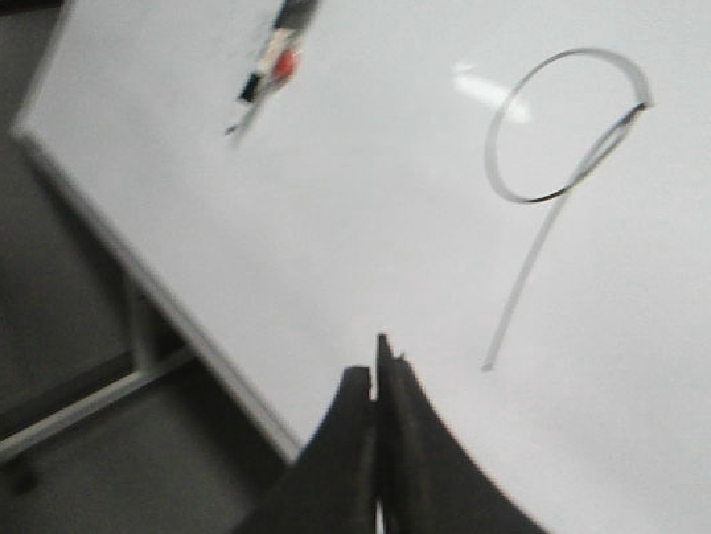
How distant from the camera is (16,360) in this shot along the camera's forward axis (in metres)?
1.149

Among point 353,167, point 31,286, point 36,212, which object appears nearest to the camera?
point 353,167

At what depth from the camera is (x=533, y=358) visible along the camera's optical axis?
41.0cm

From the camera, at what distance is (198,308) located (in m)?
0.599

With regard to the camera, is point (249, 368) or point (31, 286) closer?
point (249, 368)

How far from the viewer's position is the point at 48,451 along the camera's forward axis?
1.298m

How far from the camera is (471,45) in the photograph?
0.449 metres

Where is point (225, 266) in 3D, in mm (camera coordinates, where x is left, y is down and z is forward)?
(116, -1, 581)

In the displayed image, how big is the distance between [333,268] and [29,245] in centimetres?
70.0

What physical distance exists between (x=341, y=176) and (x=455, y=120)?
0.105 metres

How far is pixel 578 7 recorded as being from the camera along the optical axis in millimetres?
404

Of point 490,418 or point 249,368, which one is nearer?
point 490,418

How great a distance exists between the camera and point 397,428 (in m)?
0.090

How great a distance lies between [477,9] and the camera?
446 millimetres

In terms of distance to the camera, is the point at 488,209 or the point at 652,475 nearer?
the point at 652,475

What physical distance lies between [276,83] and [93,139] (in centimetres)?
27.0

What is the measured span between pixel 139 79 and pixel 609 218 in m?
0.498

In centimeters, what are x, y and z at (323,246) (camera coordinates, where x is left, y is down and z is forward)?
(2.6, -1.6, 51.8)

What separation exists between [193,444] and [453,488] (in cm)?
133.7

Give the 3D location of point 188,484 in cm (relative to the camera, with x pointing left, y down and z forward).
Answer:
(31.5, 40.9, 126.4)

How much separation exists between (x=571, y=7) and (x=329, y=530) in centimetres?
41.3

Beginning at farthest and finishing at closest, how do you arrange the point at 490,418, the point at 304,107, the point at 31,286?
the point at 31,286, the point at 304,107, the point at 490,418

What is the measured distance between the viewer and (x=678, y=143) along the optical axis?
364mm
